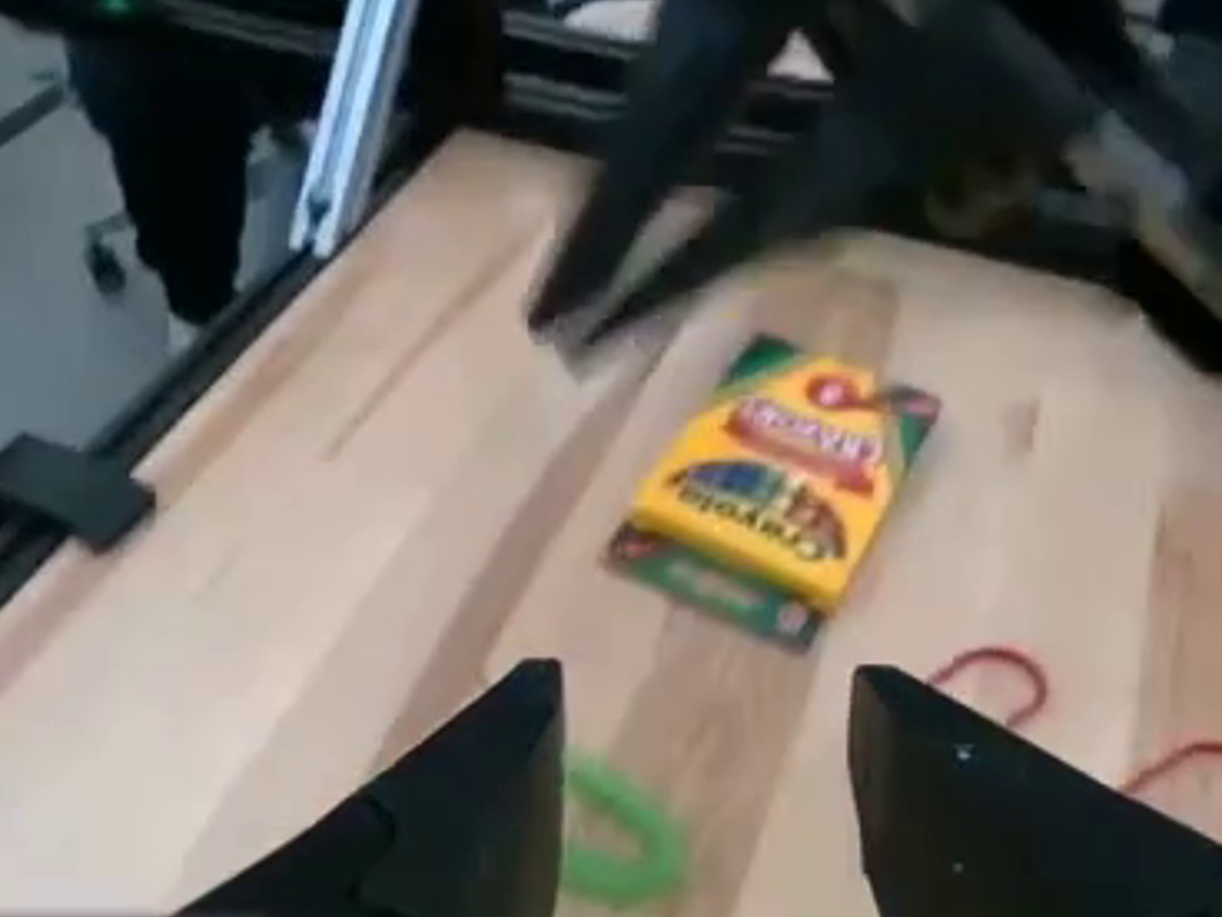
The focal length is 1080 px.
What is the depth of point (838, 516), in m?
0.338
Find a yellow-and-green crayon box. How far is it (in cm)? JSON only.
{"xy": [765, 496], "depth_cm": 34.2}
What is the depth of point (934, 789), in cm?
8.3
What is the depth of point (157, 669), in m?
0.311
